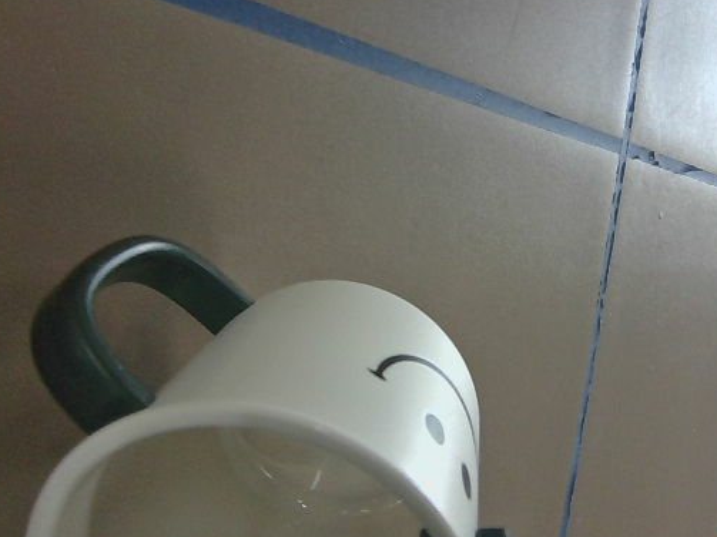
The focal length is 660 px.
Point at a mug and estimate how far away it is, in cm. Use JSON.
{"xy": [318, 428], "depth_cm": 11.5}
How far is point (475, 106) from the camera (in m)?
0.324
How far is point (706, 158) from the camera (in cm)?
56.0
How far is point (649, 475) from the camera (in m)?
0.556
